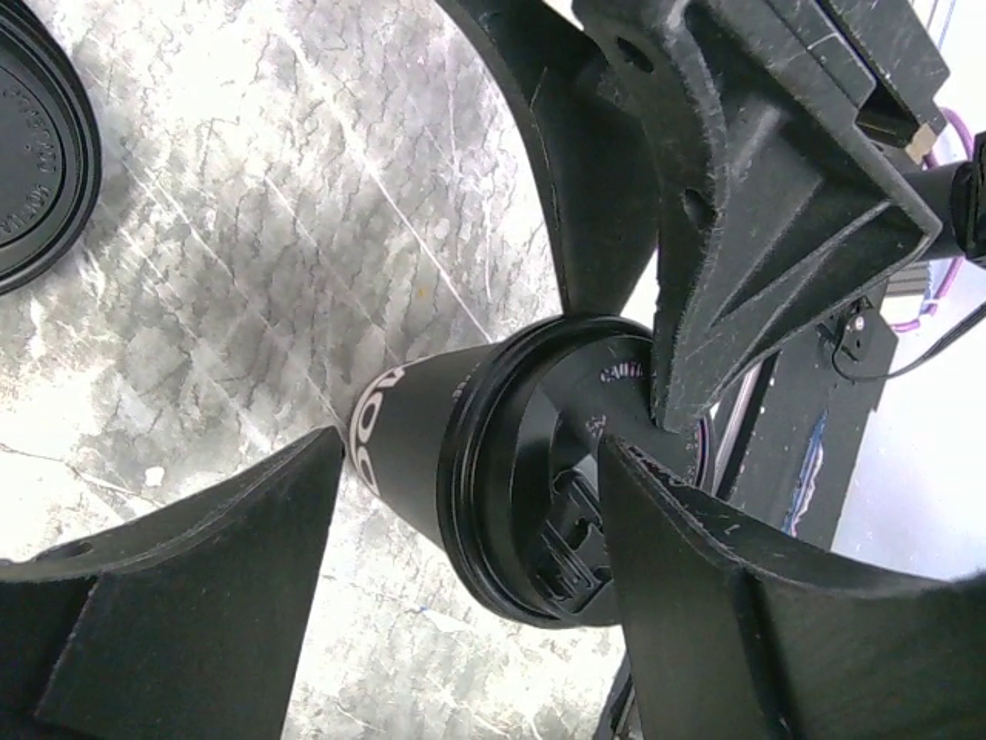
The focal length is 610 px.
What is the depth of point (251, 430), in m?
0.230
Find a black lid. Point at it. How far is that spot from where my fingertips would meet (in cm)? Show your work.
Where the fingertips would meet: pixel (466, 445), depth ≈ 14.9 cm
Black lid: pixel (50, 137), depth ≈ 17.4 cm
Ahead = object depth - fingertip depth = 17.4 - 14.9 = 2.5 cm
Right of the fingertips ≈ -12.3 cm
Down from the fingertips ≈ -8.7 cm
Distance = √(ahead² + right² + down²) = √(2.5² + (-12.3)² + (-8.7)²) = 15.3 cm
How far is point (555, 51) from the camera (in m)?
0.146
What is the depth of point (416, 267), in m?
0.264
